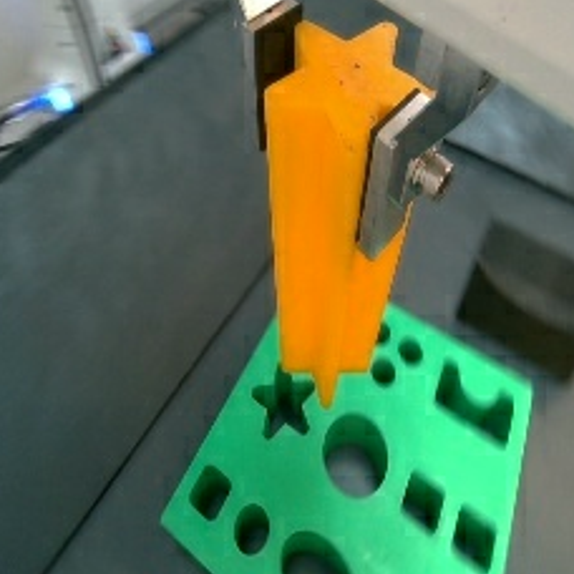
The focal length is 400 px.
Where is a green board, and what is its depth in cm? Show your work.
Position in the image: (434, 436)
Endpoints: (205, 441), (524, 441)
Size in the image = 524 - 205 = 319 px
True size ≈ 26.4 cm
Depth = focal length · true size / size in the image = 400 · 26.4 / 319 = 33.1 cm
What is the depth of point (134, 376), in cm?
37.5
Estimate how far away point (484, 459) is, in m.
0.316
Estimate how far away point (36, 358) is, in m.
0.326
